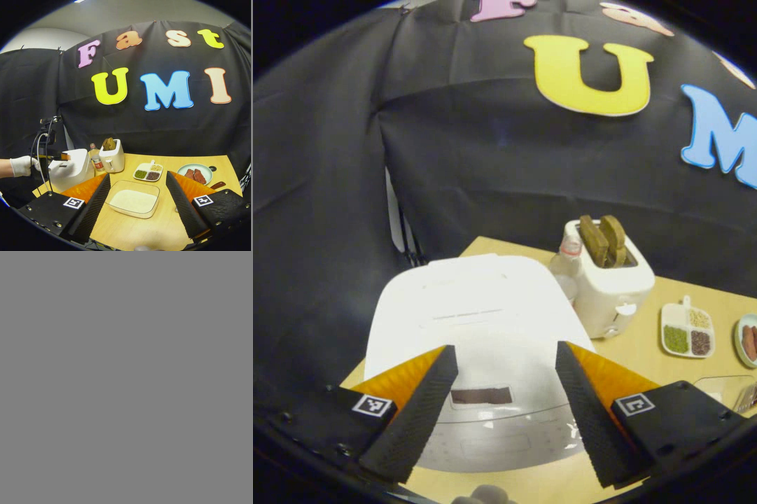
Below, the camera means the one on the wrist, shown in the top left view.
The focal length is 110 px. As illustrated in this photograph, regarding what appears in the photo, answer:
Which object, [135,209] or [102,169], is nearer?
[135,209]

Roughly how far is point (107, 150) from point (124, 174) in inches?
7.56

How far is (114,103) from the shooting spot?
867mm

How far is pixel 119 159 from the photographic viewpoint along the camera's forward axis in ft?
2.078

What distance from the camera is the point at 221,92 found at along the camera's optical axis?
54.1 centimetres

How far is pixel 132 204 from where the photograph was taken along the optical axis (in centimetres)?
37.6

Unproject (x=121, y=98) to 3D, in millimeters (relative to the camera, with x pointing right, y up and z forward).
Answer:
(-33, 233, 837)

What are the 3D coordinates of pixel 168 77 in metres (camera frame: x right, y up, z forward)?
(0.290, 0.379, 0.679)

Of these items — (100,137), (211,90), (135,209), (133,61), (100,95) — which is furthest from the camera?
(100,137)

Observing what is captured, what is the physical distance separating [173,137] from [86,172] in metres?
0.645

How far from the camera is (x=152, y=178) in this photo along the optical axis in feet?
1.750

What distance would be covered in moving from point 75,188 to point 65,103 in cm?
120.4

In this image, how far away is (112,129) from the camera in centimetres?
95.8

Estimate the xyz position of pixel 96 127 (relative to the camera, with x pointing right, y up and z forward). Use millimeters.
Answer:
(-272, -16, 1016)

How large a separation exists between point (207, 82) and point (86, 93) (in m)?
0.989

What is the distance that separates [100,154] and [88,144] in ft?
1.795

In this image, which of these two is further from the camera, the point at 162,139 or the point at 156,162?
the point at 162,139

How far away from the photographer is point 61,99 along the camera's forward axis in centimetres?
109.3

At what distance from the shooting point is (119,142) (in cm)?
74.3

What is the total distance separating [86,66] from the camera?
0.883 meters

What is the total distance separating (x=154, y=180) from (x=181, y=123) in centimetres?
47.7

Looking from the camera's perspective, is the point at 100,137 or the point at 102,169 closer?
the point at 102,169

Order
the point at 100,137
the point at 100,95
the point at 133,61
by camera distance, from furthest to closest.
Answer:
the point at 100,137 → the point at 100,95 → the point at 133,61
